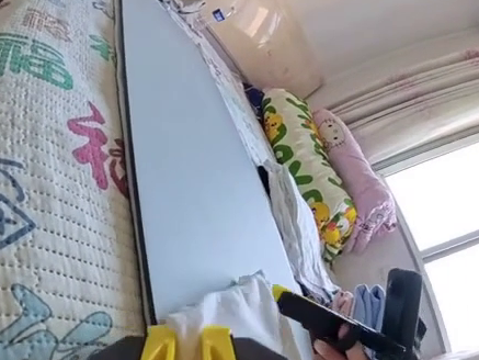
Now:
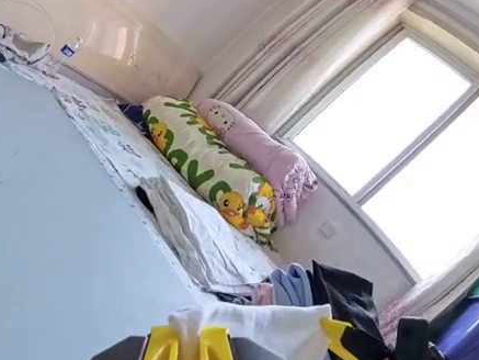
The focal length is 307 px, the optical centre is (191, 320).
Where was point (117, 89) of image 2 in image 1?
[244, 68]
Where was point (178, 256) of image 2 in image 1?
[283, 240]
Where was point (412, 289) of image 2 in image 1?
[442, 356]
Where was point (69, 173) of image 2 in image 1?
[221, 130]
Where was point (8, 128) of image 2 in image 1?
[179, 67]
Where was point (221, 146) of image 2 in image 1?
[325, 158]
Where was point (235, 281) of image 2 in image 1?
[316, 282]
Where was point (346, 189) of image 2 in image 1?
[417, 243]
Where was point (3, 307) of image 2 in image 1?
[196, 217]
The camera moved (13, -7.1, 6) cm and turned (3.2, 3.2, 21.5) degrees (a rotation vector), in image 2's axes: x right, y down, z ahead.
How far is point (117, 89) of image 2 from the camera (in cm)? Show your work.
In image 1: (244, 68)
Lens distortion: too large to triangulate
Depth ≈ 175.8 cm
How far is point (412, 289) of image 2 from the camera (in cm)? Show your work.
In image 1: (442, 356)
Lens distortion: too large to triangulate
Depth ≈ 141.4 cm
